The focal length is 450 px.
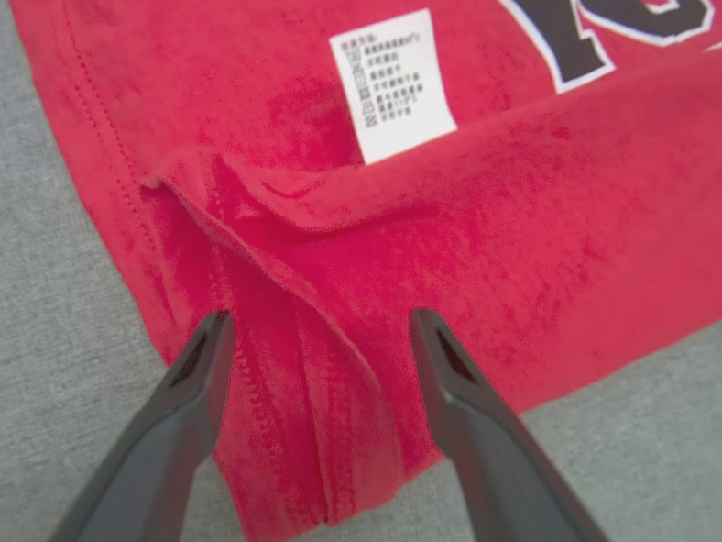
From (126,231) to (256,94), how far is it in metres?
0.058

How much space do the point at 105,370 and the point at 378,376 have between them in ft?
0.254

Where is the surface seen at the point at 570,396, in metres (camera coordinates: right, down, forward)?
(0.065, 0.039, 0.141)

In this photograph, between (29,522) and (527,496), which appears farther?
(29,522)

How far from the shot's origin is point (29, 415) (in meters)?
0.115

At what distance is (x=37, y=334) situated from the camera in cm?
12.0

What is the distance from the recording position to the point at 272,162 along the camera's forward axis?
0.136 m

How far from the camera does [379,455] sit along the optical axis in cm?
12.7

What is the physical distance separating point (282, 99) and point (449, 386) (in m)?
0.103

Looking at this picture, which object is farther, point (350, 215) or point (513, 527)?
point (350, 215)

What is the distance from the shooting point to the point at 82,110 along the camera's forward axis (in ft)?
0.436

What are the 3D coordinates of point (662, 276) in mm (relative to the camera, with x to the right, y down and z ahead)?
(96, 2, 147)

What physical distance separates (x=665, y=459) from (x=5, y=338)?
203mm

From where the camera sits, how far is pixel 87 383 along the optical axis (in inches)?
4.70

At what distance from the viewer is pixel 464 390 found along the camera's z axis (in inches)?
3.20

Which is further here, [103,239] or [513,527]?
[103,239]

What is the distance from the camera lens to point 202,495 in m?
0.119

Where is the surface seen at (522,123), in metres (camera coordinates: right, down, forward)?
(0.045, -0.042, 0.130)

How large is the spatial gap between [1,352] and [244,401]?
7.0cm

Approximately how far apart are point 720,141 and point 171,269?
0.179 m

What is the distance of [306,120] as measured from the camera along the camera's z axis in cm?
14.0
